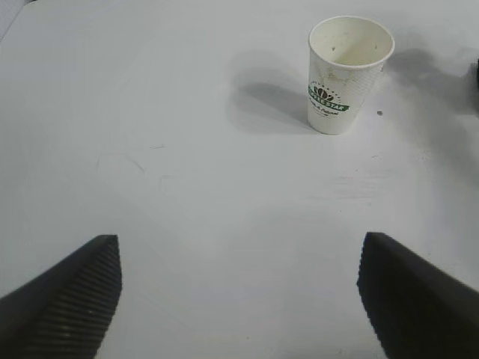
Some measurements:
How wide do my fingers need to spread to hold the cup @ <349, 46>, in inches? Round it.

3 in

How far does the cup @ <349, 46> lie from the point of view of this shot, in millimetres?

436 mm

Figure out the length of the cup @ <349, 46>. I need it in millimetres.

129 mm

